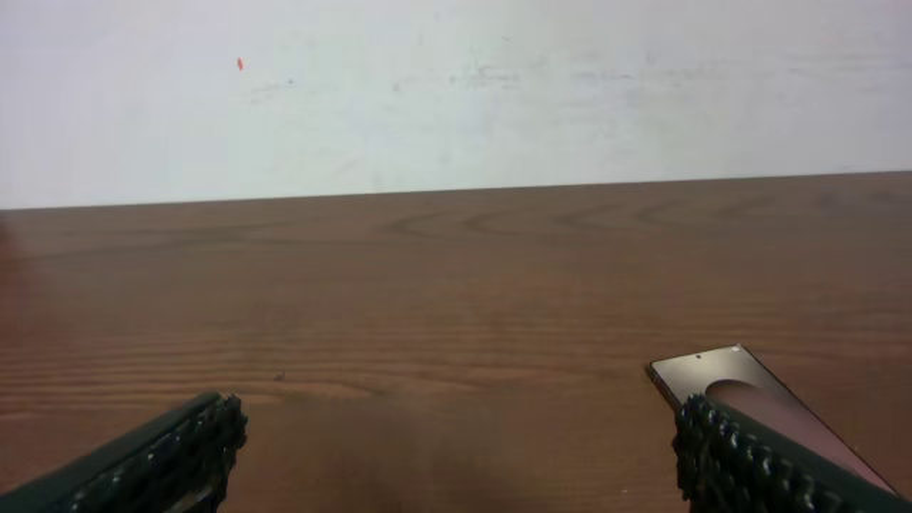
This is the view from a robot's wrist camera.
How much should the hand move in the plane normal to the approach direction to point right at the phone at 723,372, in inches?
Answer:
7.4 inches to the right and 5.7 inches down
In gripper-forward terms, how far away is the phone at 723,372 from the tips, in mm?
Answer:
187 millimeters
